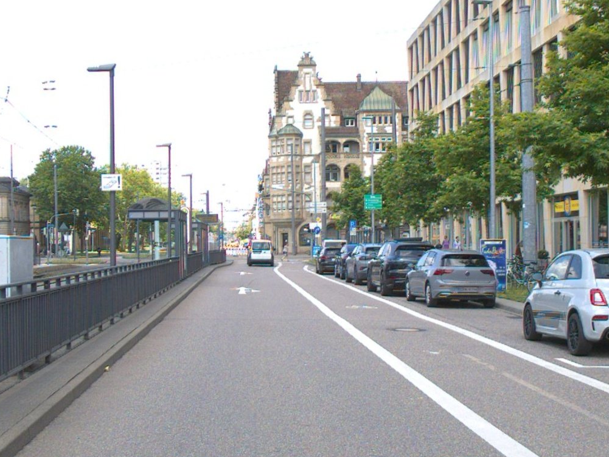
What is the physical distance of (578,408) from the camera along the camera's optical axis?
9.63 metres

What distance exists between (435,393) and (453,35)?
64493 mm

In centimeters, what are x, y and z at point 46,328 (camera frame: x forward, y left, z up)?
(1113, 295, -109)

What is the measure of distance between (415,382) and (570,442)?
3388mm

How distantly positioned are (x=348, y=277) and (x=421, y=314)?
18809 millimetres

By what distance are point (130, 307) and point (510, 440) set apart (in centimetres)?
1273

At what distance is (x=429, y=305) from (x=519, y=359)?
12.0 metres

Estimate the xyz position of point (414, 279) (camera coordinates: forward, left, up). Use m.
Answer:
(27.59, -3.08, -1.34)

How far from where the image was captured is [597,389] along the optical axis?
1098cm

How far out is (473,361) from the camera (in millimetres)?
13349

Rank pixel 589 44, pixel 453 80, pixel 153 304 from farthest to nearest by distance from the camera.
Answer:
pixel 453 80 > pixel 589 44 > pixel 153 304

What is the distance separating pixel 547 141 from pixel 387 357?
39.9 feet

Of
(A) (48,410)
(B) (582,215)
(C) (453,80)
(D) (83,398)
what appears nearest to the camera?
(A) (48,410)

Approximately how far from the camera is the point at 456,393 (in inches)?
410

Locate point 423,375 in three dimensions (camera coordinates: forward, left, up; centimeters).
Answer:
(1183, -143, -169)

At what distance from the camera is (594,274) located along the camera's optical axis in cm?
1442

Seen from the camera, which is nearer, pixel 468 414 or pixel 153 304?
pixel 468 414

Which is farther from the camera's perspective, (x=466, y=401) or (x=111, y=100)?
(x=111, y=100)

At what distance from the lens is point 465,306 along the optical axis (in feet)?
84.8

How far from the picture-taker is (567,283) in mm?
15060

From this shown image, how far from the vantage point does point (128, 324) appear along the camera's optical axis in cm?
1750

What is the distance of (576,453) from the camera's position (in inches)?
294

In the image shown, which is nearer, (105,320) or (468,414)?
(468,414)
